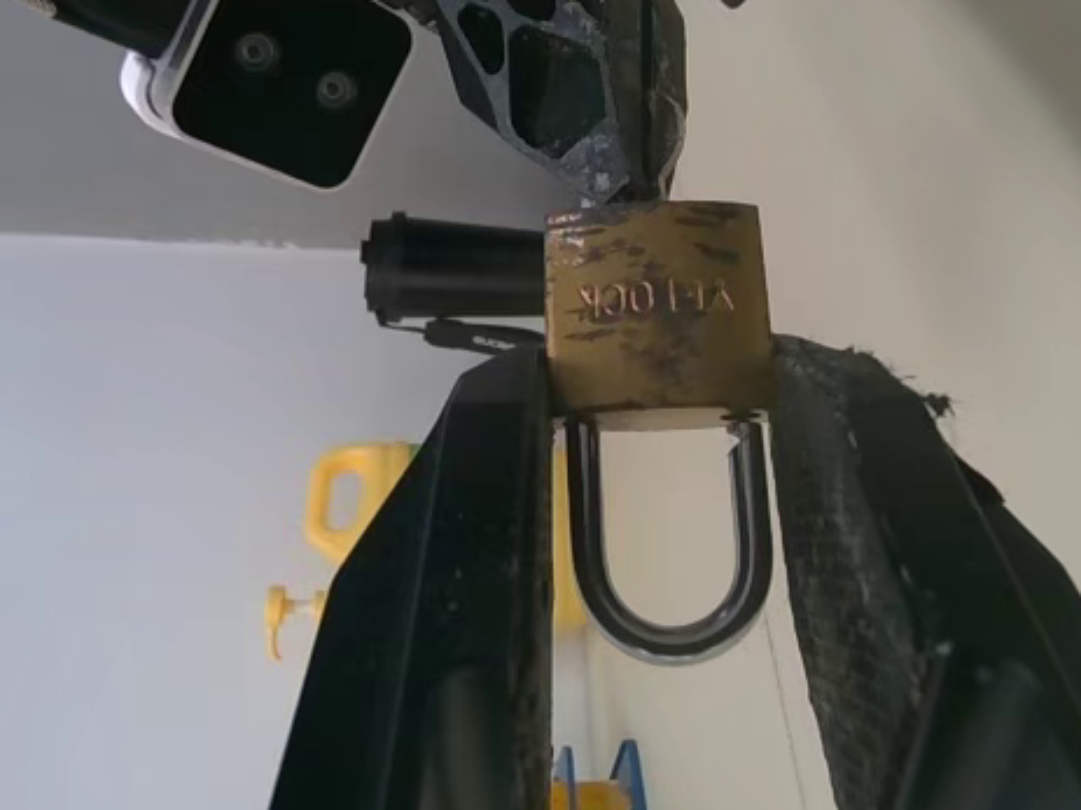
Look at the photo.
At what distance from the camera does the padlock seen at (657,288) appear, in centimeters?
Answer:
Somewhere near 9.6 cm.
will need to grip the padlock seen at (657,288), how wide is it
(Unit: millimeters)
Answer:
Looks like 21 mm.
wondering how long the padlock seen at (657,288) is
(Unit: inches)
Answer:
around 2.0 in
